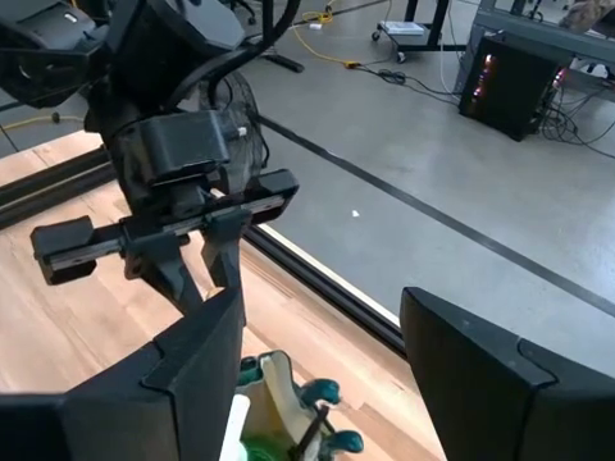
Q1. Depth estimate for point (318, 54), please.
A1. Approximately 342.8 cm.

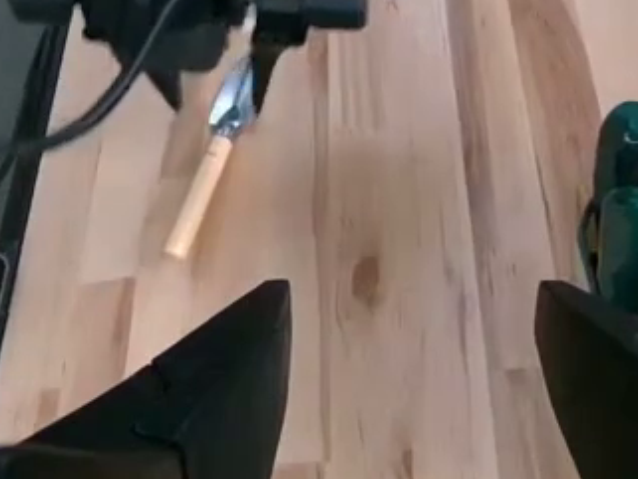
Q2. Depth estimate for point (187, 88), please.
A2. Approximately 49.0 cm.

